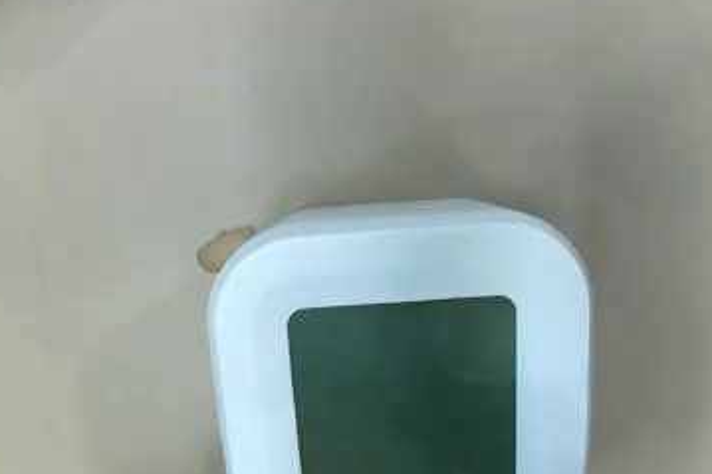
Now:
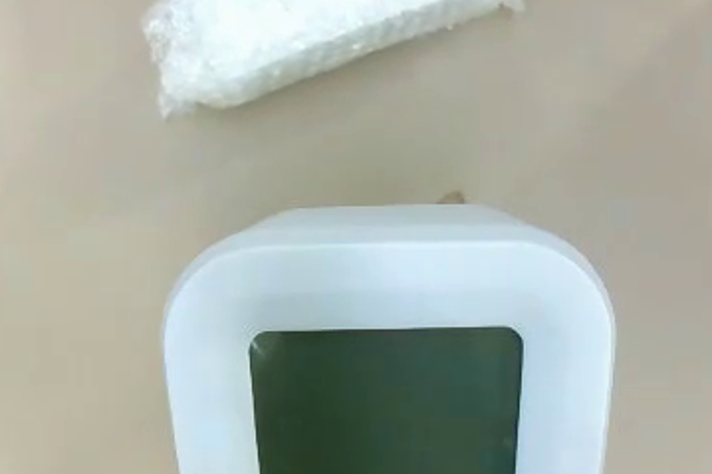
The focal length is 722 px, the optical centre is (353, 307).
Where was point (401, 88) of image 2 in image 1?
[138, 7]
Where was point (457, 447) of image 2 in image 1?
moved
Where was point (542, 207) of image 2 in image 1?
hidden
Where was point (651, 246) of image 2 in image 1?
[685, 351]
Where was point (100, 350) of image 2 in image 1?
out of view
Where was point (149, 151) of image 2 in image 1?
out of view
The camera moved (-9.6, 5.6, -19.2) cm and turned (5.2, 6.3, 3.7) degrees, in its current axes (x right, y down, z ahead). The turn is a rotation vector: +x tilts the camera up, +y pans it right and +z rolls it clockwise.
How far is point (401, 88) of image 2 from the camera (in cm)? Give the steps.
Match in image 1: (138, 7)
Lens distortion: too large to triangulate
Depth ≈ 34.6 cm
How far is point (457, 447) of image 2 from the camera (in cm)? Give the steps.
Match in image 1: it moved, so can't triangulate
Depth ≈ 10.0 cm
